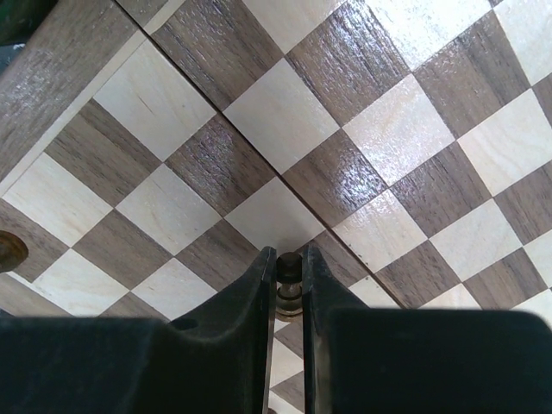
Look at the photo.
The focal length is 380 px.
**Question:** Depth reading at the spot at pixel <322, 58> in m? Format: JSON
**Answer:** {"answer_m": 0.120}

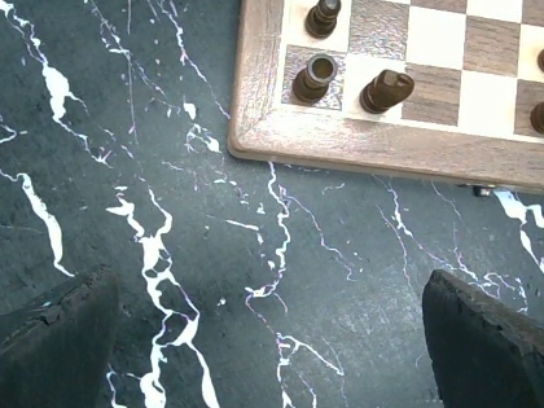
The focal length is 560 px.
**Question:** Depth reading at the spot at pixel <87, 100> in m? Format: JSON
**Answer:** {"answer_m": 0.290}

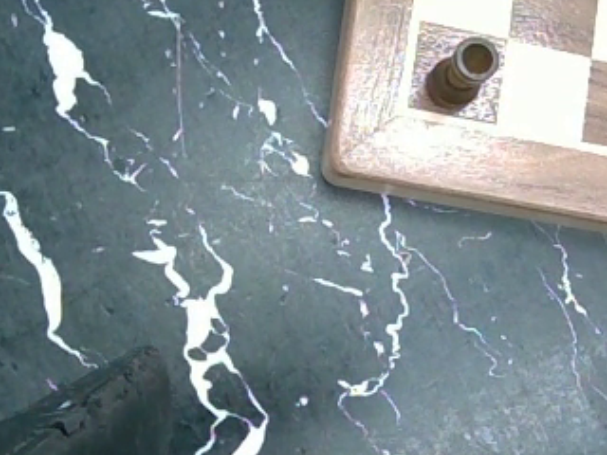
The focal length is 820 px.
**Question:** Depth reading at the spot at pixel <583, 201> in m? Format: JSON
**Answer:** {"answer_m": 0.272}

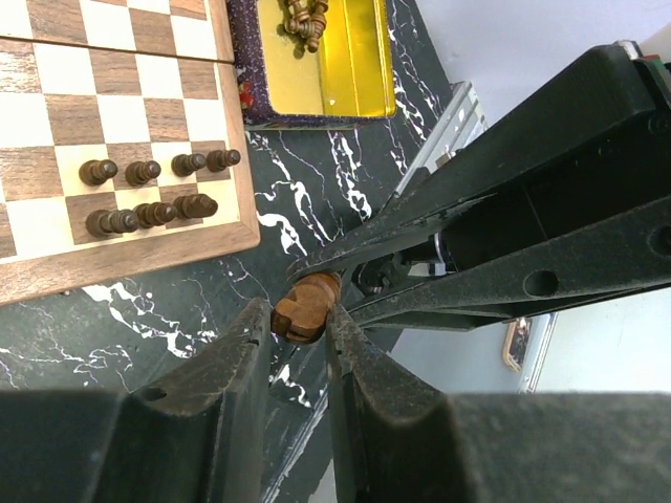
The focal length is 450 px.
**Question:** Depth reading at the spot at pixel <359, 194> in m? Format: JSON
**Answer:** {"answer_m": 0.505}

